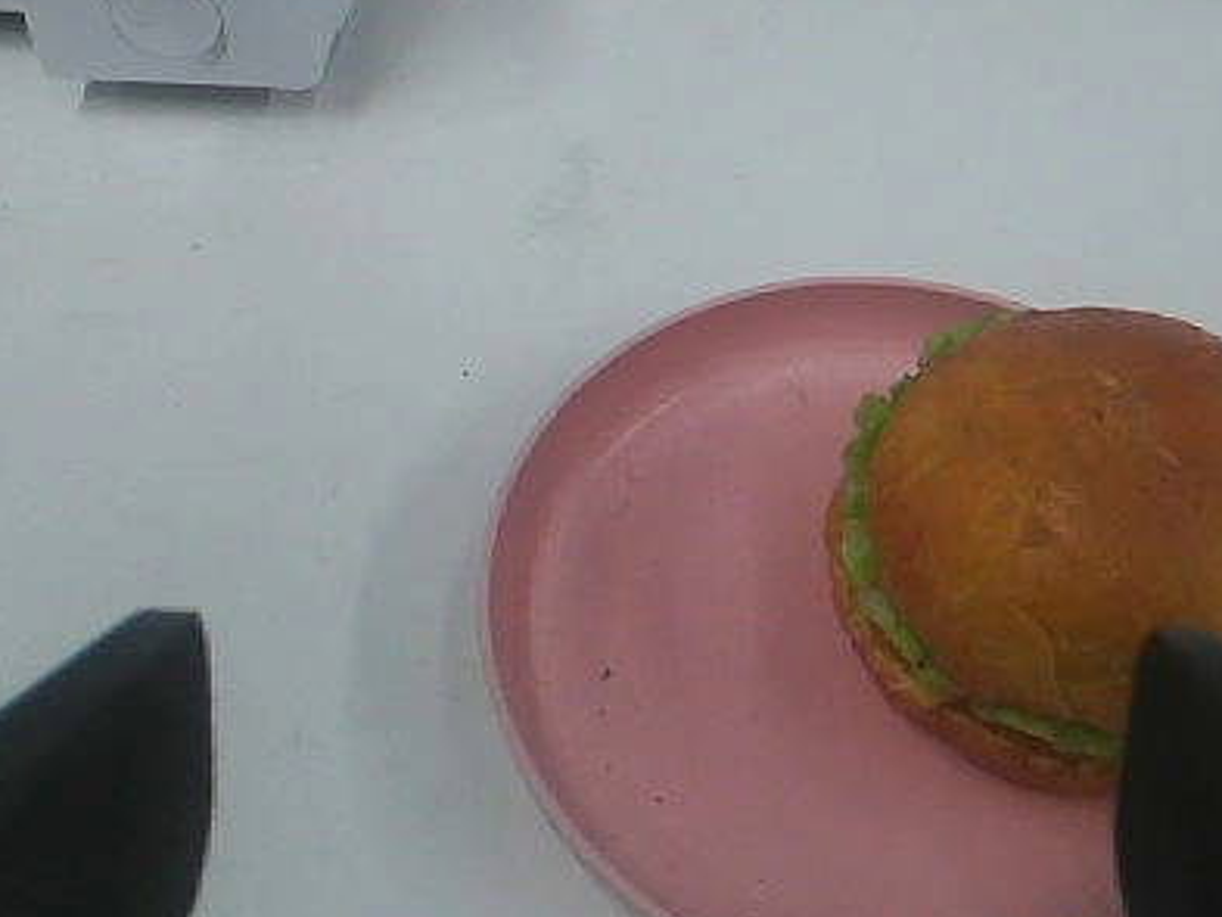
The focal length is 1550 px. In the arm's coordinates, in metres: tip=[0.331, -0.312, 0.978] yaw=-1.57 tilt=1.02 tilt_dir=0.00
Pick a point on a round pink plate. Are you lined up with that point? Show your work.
Round pink plate: at (657, 632)
Going straight down, the gripper lands: below the picture
Gap right in the picture: about 0.000 m
Gap up in the picture: about 0.127 m
Picture right, in the arm's axes = (cos(yaw), sin(yaw)) = (cos(-1.57), sin(-1.57)) = (0.001, -1.000)
Picture up, in the arm's axes = (-sin(yaw), cos(yaw)) = (1.000, 0.001)
Move = gap right * picture right + gap up * picture up = 0.000 * (0.001, -1.000) + 0.127 * (1.000, 0.001) = (0.127, 0.000) m
Target = tip + move = (0.331, -0.312) + (0.127, 0.000) = (0.458, -0.312) m
Length of the move = sqrt(0.127^2 + 0.000^2) = 0.127 m
Lined up (within 0.02 m)? 0.127 >= 0.02, so no
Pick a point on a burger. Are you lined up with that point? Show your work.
Burger: at (1089, 523)
Going straight down, the gripper lands: below the picture
Gap right in the picture: about 0.085 m
Gap up in the picture: about 0.108 m
Picture right, in the arm's axes = (cos(yaw), sin(yaw)) = (cos(-1.57), sin(-1.57)) = (0.001, -1.000)
Picture up, in the arm's axes = (-sin(yaw), cos(yaw)) = (1.000, 0.001)
Move = gap right * picture right + gap up * picture up = 0.085 * (0.001, -1.000) + 0.108 * (1.000, 0.001) = (0.108, -0.085) m
Target = tip + move = (0.331, -0.312) + (0.108, -0.085) = (0.439, -0.397) m
Length of the move = sqrt(0.108^2 + (-0.085)^2) = 0.137 m
Lined up (within 0.02 m)? 0.137 >= 0.02, so no
